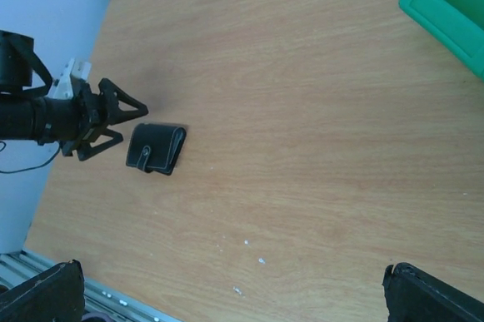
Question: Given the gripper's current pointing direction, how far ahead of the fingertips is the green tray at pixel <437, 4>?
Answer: Close to 26 centimeters.

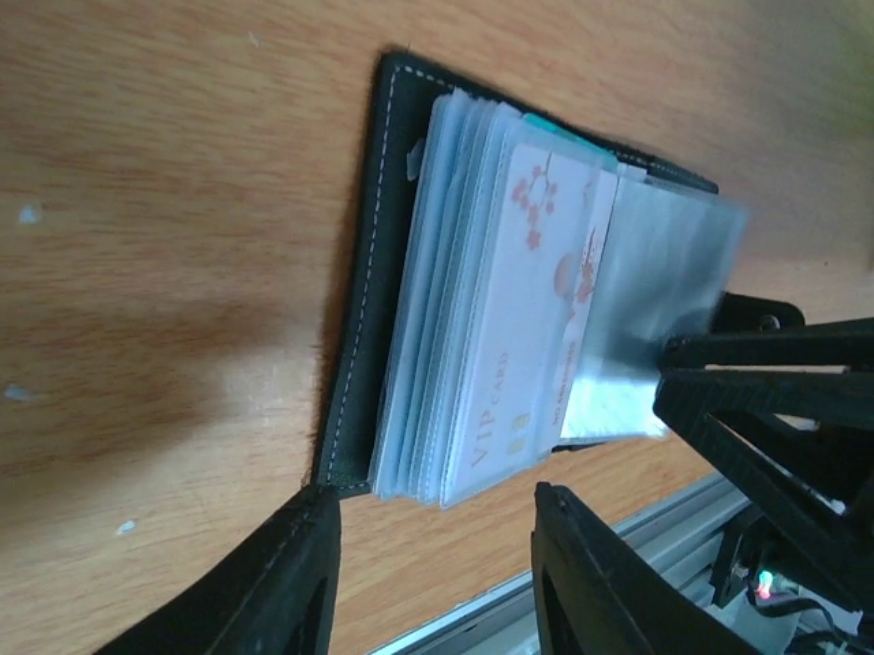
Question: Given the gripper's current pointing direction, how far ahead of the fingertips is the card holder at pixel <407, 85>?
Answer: Close to 5 centimeters.

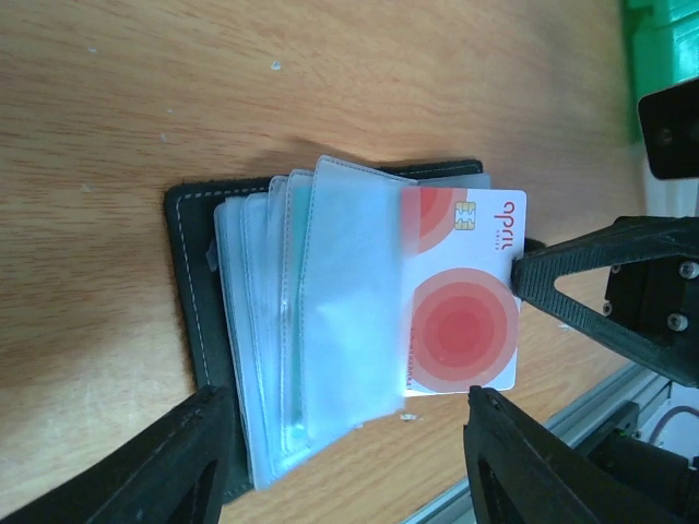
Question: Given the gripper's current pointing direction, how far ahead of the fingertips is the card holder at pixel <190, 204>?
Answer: Close to 4 centimeters.

